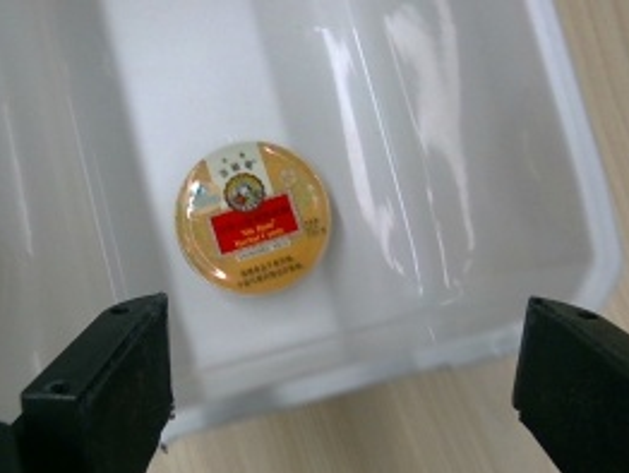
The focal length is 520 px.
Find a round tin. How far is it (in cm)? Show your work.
Pixel: (253, 224)
Endpoints: (176, 218), (330, 218)
Apparent size = 330 - 176 = 154 px
Actual size ≈ 6.9 cm
Depth = focal length × actual size / apparent size = 520 × 6.9 / 154 = 23.3 cm
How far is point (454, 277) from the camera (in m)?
0.258
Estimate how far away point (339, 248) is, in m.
0.265
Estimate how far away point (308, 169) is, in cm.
24.0
